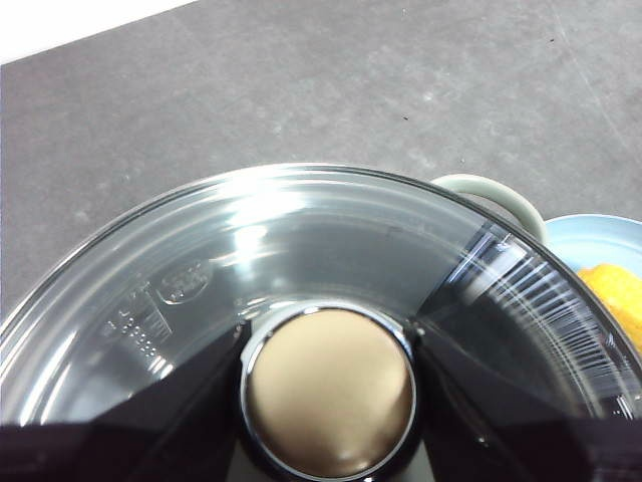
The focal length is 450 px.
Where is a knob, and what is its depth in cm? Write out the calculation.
Location: (329, 393)
Endpoints: (275, 453), (387, 332)
Apparent span = √((387 − 275)² + (453 − 332)²) = 165 px
Actual span ≈ 3.4 cm
Depth = focal length × actual span / apparent span = 450 × 3.4 / 165 = 9.3 cm
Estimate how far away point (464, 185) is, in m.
0.239
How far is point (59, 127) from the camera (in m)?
0.411
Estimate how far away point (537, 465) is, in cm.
6.4
